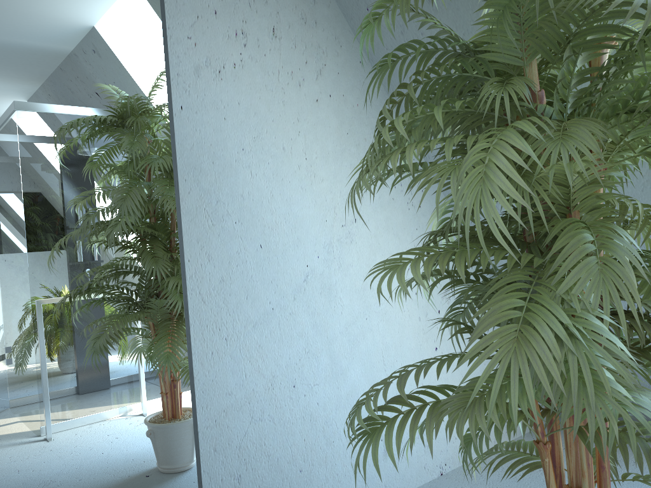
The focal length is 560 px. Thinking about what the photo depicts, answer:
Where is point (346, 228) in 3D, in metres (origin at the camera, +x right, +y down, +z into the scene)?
(0.08, -0.06, 2.23)

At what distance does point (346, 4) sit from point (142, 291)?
4.47ft

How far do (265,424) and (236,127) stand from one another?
40.5 inches

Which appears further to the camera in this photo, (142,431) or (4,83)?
(142,431)

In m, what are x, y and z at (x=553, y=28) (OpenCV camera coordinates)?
(0.42, -0.40, 1.05)

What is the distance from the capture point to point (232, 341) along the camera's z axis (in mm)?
1883

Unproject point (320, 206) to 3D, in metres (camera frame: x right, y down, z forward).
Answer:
(-0.02, -0.14, 2.15)

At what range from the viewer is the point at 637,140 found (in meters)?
1.29

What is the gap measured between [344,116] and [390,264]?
1318 mm

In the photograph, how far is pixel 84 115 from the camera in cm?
163

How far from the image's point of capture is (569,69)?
1.10 metres

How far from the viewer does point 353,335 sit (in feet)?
7.29

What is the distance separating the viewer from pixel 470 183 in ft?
2.70

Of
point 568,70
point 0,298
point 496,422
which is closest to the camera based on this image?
point 496,422

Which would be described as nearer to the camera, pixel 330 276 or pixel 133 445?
pixel 133 445

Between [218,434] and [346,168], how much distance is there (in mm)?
1094

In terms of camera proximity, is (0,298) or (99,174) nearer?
(0,298)

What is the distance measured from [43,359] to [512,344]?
1270 mm

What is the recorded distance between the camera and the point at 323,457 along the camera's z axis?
2099mm

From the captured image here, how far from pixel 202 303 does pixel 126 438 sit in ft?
1.49

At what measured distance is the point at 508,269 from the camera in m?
1.00

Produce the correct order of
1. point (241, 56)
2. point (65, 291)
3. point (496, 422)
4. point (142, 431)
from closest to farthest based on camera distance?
point (496, 422) → point (65, 291) → point (142, 431) → point (241, 56)

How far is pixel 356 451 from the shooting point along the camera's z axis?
7.23 feet
